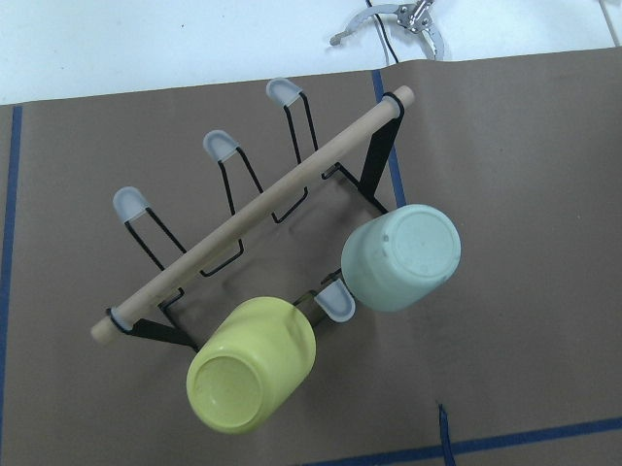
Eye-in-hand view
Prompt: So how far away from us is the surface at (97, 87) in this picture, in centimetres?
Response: It's roughly 63.0 centimetres from the lens.

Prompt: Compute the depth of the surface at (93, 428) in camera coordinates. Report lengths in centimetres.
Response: Somewhere near 40.8 centimetres.

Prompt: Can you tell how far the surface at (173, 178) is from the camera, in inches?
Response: It's roughly 18.8 inches from the lens.

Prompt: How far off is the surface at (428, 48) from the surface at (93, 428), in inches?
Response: Best guess: 24.8 inches.

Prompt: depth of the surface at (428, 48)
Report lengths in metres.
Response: About 0.655 metres from the camera.

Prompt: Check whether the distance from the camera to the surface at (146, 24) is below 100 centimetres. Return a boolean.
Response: true

